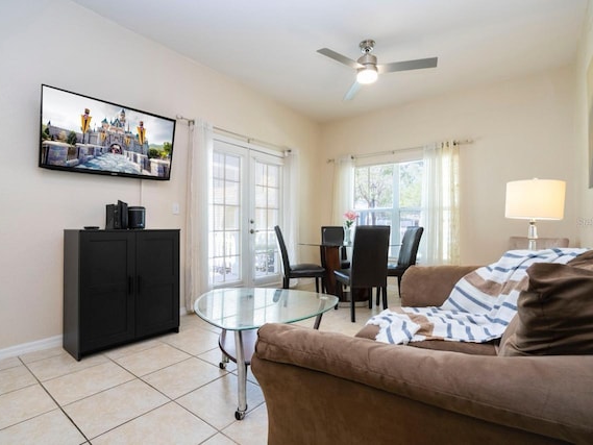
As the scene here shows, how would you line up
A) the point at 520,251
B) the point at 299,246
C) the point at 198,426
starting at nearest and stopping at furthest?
the point at 198,426 → the point at 520,251 → the point at 299,246

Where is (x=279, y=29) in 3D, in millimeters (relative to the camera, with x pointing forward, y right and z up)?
(2846, -158, 1811)

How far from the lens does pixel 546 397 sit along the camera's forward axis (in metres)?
0.57

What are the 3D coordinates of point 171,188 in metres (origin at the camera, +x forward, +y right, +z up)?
(3.20, -1.33, 0.37)

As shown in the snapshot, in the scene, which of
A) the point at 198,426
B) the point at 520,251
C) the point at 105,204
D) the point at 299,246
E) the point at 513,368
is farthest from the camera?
the point at 299,246

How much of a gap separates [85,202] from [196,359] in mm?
1636

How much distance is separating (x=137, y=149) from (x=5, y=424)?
2133 millimetres

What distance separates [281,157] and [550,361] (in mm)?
4348

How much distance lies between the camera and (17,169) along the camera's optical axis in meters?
2.25

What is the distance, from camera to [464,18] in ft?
8.76

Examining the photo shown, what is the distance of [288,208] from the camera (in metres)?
4.67

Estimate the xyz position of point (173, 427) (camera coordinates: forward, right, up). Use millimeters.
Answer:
(1476, -603, -1005)

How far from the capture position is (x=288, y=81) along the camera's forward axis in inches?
153

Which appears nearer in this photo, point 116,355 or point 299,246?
point 116,355

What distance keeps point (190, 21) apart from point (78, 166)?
1609 mm

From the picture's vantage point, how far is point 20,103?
2.25 meters

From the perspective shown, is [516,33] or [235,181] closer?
[516,33]

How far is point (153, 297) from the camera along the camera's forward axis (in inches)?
102

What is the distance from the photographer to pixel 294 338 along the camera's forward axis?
881 millimetres

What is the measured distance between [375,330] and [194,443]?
99cm

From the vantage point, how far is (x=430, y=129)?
4.33 m

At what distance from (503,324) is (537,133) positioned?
325cm

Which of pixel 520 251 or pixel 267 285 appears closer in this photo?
pixel 520 251
